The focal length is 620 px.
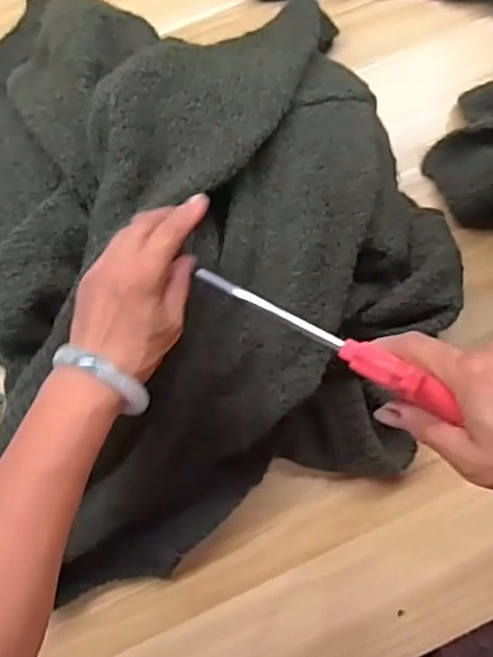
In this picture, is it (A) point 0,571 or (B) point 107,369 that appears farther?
(B) point 107,369

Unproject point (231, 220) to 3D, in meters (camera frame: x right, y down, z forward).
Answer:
(-0.014, -0.090, 0.508)

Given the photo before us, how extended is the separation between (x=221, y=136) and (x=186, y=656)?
457 mm

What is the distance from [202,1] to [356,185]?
1.103 ft

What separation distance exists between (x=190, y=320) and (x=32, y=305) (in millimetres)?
122

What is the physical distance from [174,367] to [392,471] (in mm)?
237

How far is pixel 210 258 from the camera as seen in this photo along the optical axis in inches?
19.85

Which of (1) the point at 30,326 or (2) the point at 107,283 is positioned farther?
(1) the point at 30,326

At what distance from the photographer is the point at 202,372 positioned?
49.5cm

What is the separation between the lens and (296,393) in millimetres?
500

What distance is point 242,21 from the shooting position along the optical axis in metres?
0.698

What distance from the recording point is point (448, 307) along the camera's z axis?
57.9 cm

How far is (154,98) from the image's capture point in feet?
1.574

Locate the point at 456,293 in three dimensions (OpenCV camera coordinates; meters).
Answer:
(0.186, -0.033, 0.582)

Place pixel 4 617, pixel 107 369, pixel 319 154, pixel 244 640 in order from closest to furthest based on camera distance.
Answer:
pixel 4 617, pixel 107 369, pixel 319 154, pixel 244 640

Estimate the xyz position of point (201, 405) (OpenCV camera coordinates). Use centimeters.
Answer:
(-3.7, 6.1, 50.2)

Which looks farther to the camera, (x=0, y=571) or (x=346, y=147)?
(x=346, y=147)

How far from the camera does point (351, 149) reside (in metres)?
0.529

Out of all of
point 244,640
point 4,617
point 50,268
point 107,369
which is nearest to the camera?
point 4,617

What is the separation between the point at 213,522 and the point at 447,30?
60.6 cm

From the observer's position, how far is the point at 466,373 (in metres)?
0.332

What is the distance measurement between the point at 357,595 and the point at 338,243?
31.8cm

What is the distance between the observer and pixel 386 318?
0.565 meters
